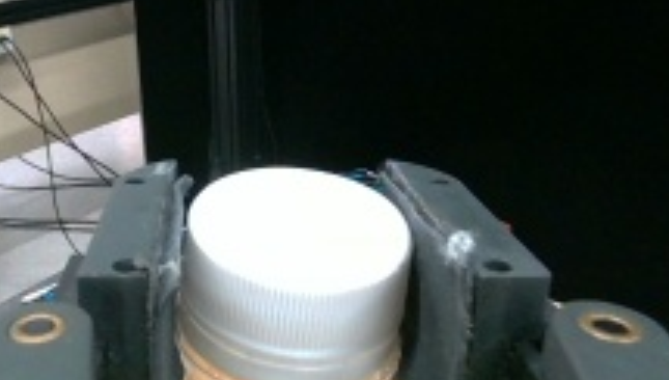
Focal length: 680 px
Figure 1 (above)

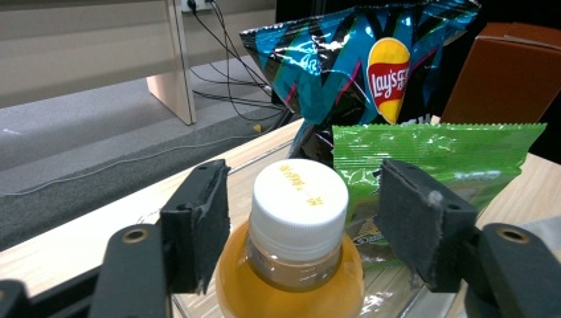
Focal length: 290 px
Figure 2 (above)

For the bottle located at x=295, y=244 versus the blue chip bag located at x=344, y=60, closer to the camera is the bottle.
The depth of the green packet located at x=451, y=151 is 0.15 m.
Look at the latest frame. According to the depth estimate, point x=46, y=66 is 1.02 m from the camera.
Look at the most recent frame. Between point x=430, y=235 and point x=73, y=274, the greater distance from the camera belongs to point x=73, y=274.
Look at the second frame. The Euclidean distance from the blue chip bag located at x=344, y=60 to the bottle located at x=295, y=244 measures 0.13 m.
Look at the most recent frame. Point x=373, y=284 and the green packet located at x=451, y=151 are 0.14 m apart.
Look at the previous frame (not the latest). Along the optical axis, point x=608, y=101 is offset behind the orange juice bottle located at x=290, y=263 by 1.07 m.
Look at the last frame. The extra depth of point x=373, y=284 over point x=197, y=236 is 0.18 m.
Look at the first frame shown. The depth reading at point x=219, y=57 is 1.39 m.
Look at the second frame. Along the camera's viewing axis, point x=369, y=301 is 0.23 m out.
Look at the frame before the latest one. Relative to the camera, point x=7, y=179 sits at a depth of 2.06 m.
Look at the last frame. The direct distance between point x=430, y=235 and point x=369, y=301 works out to 0.19 m.
